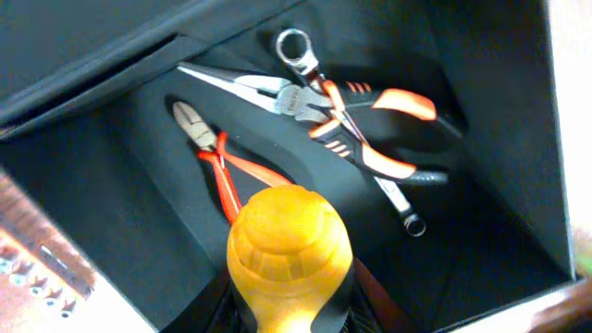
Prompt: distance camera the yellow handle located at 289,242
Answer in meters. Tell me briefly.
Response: The depth is 0.069 m.

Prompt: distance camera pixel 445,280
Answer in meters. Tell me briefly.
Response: The depth is 0.185 m.

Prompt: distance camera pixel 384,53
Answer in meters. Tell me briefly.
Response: The depth is 0.176 m.

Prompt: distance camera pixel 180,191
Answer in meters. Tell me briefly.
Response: The depth is 0.196 m.

